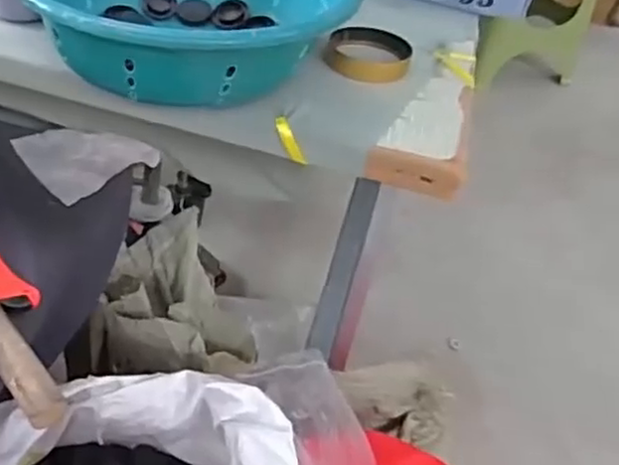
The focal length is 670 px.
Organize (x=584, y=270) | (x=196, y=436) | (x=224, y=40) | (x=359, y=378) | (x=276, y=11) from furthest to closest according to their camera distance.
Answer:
(x=584, y=270) → (x=359, y=378) → (x=196, y=436) → (x=276, y=11) → (x=224, y=40)

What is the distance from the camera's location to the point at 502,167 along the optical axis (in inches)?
76.46

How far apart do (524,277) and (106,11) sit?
1.528 m

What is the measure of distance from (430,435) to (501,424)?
0.313m

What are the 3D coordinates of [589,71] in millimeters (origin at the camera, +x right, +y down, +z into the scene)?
(739, -451, 2006)

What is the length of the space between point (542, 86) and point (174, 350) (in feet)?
5.312

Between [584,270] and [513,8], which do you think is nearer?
[513,8]

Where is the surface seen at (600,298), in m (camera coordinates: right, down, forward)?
(0.647, 0.141, 1.771)

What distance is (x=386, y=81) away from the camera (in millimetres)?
589

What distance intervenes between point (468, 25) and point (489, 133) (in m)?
1.367

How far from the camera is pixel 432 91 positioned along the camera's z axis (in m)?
0.573

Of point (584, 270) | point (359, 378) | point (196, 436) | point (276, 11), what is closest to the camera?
point (276, 11)

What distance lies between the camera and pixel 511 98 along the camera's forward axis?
2.021 m

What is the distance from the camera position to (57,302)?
637mm

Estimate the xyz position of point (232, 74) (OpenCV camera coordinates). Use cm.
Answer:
(-5.4, -10.9, 45.2)

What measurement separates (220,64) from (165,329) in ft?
1.190

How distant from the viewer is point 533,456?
120.4 centimetres

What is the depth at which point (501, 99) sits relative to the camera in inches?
79.59

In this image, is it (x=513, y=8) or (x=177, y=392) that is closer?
(x=177, y=392)

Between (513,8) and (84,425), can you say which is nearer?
(84,425)

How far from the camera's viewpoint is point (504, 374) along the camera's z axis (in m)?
1.293

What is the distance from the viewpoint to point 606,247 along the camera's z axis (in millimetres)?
1773

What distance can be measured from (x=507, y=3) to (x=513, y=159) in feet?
4.290
